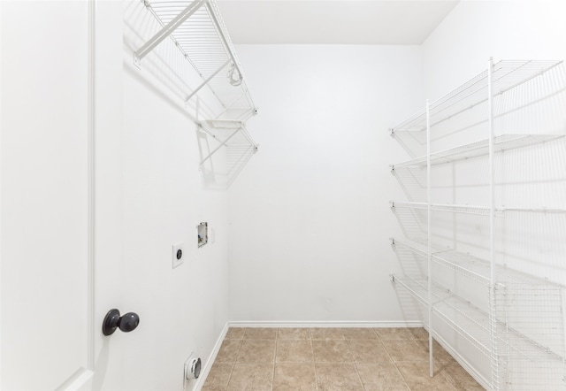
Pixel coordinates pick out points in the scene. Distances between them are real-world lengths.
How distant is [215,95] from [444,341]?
2.80 metres

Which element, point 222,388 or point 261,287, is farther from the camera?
point 261,287

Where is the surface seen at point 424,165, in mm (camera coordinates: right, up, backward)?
(1341, 280, -2318)

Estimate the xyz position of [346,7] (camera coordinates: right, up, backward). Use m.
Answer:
(0.50, 1.49, -1.94)

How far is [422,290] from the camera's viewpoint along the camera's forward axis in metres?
2.23

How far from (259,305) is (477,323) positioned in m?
1.70

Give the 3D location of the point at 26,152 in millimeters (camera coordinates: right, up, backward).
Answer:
(-450, 75, -429)

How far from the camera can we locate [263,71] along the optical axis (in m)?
2.42

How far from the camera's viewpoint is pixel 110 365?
0.63m

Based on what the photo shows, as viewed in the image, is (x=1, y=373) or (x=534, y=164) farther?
(x=534, y=164)

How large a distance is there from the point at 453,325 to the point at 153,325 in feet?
5.80

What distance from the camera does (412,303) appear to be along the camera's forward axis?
2377 mm

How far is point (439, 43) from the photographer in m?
2.14

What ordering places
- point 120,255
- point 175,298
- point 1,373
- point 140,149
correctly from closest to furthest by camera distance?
point 1,373
point 120,255
point 140,149
point 175,298

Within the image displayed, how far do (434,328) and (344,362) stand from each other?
95 centimetres

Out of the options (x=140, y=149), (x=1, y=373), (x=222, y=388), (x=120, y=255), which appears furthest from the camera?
(x=222, y=388)

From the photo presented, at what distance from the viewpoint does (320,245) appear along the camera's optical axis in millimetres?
2398

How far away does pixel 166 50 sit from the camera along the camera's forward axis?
1.24 meters

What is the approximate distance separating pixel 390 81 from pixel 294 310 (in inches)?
95.5

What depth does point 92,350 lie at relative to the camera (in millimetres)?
566

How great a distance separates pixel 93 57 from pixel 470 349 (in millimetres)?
2618

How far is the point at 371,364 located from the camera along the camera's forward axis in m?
1.85

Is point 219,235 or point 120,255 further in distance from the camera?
point 219,235
